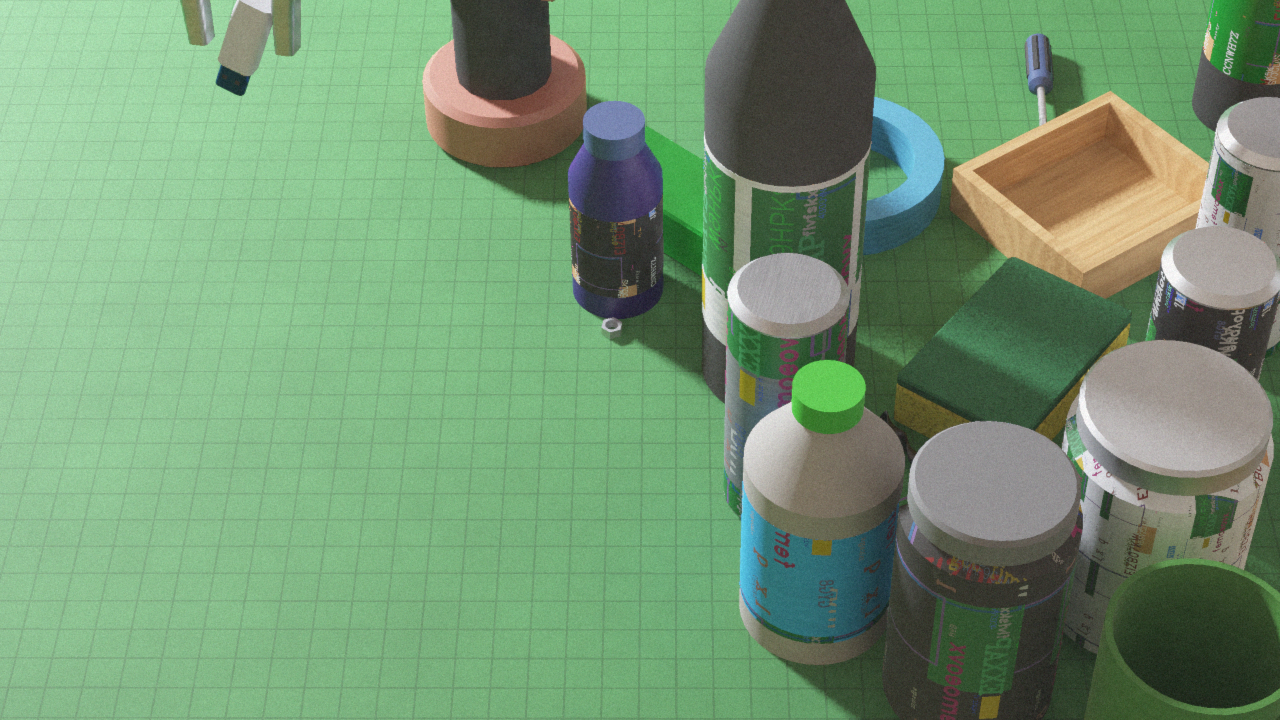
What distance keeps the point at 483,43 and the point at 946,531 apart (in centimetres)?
45.0

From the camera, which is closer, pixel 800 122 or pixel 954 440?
pixel 954 440

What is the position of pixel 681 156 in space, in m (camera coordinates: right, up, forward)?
(0.022, 0.108, 1.244)

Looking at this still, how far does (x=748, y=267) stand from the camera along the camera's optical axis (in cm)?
102.9

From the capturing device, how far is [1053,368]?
1.127 meters

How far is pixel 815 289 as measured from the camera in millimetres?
1018

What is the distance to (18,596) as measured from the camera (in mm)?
1075

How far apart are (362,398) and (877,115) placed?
1.072ft

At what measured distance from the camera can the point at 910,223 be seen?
123.0 cm

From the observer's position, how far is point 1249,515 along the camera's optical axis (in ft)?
3.221

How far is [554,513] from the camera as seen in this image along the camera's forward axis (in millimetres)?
1107

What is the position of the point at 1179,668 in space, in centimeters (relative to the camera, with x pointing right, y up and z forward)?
(22.8, -13.1, 99.5)

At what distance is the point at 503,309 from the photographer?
1206mm

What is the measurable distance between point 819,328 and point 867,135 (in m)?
0.101

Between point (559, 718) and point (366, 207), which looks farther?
point (366, 207)

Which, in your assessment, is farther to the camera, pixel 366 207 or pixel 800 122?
pixel 366 207

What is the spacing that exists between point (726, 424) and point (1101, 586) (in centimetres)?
18.4
